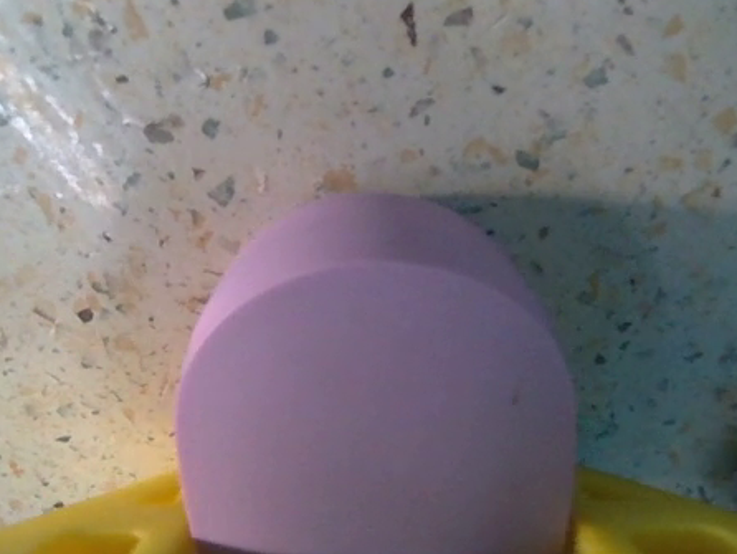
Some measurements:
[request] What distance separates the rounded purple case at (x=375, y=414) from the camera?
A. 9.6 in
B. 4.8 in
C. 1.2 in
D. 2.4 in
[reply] D. 2.4 in
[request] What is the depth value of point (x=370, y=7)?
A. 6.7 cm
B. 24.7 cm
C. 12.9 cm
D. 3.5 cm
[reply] A. 6.7 cm
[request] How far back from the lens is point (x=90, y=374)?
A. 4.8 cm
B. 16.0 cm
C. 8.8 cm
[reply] C. 8.8 cm
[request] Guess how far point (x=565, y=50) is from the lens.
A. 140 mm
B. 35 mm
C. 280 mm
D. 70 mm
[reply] D. 70 mm
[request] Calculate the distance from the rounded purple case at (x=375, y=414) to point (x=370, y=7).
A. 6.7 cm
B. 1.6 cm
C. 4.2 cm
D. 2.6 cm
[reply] C. 4.2 cm
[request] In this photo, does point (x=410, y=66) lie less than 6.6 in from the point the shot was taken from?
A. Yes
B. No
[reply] A. Yes
